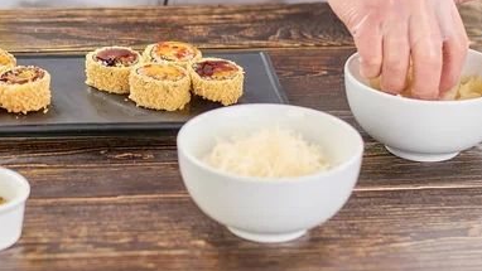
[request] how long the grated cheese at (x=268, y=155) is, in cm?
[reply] roughly 7.9 cm
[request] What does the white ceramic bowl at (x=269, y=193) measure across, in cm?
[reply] roughly 11.4 cm
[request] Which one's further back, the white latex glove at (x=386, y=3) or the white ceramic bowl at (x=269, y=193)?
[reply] the white latex glove
